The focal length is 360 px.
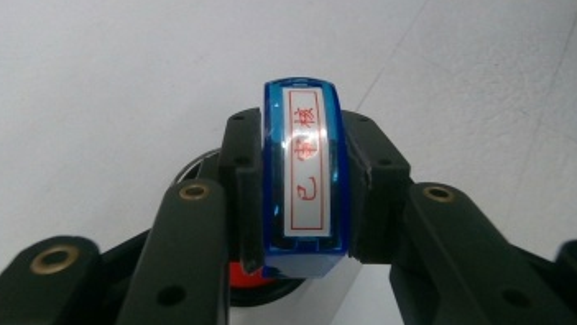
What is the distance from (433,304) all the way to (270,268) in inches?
1.92

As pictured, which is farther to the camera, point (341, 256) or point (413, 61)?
point (413, 61)

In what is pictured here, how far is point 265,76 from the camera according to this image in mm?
194

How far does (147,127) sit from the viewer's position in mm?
170

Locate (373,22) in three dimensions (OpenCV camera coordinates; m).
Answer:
(0.053, -0.087, 0.225)

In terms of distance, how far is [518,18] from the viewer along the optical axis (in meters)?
0.248

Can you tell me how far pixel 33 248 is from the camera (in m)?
0.060

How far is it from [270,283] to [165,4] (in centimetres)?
16.9

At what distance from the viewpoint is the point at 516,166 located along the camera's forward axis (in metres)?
0.193

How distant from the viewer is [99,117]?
0.168 m

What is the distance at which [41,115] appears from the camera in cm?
16.4

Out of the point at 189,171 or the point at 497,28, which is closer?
the point at 189,171

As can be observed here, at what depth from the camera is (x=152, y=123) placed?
17.1 centimetres

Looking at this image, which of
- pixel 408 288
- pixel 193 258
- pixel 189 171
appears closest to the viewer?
pixel 193 258

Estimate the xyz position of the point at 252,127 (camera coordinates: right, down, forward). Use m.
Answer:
(-0.011, -0.010, 0.104)

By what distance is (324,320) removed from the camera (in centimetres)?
14.3

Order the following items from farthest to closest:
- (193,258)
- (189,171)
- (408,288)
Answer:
(189,171), (408,288), (193,258)

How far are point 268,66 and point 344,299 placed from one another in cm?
12.6

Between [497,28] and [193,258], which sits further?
[497,28]

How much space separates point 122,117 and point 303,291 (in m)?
0.118

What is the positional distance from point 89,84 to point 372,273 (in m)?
0.164

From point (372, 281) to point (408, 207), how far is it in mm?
86

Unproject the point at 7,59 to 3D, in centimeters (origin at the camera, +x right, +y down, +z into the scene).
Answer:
(-14.4, -5.3, 17.5)
